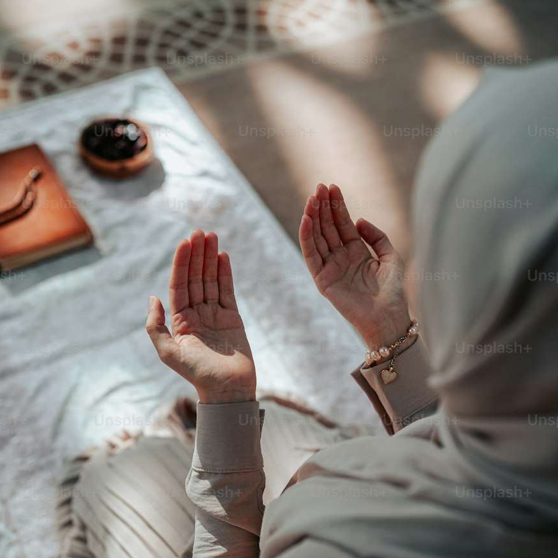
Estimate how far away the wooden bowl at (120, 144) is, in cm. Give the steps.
Edges: (78, 148), (153, 148)
Actual size ~ 23.1 cm
Size in pixels = 153 - 78 = 75 px
Focal length ~ 730 px
Depth = focal length * actual size / size in pixels = 730 * 23.1 / 75 = 224.8 cm
